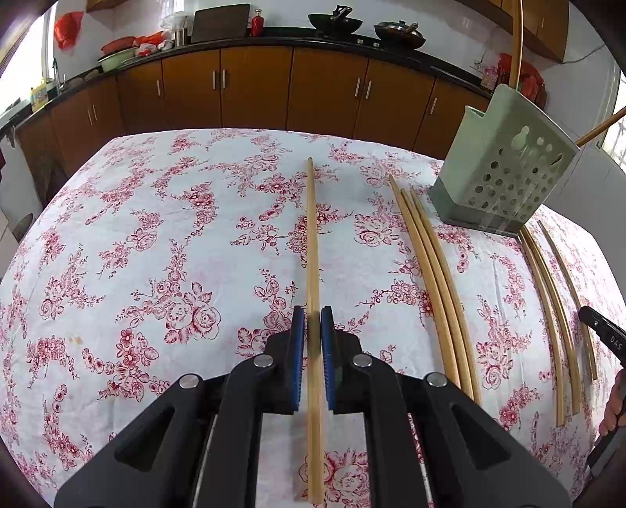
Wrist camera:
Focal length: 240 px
measured depth of the spot at column 363, row 333: 127mm.
line length the spot at column 498, row 358 to the spot at column 366, row 109: 1294mm.
the spot at column 486, row 189 to the spot at column 306, row 286 dist: 178mm.
depth of the spot at column 486, row 189: 168mm.
less depth (the spot at column 498, row 358 vs the spot at column 366, row 109): The spot at column 498, row 358.
the spot at column 479, row 94 compared to the spot at column 306, row 286, nearer: The spot at column 306, row 286.
3D distance between the spot at column 479, row 94 and the spot at column 363, row 333: 1528mm.
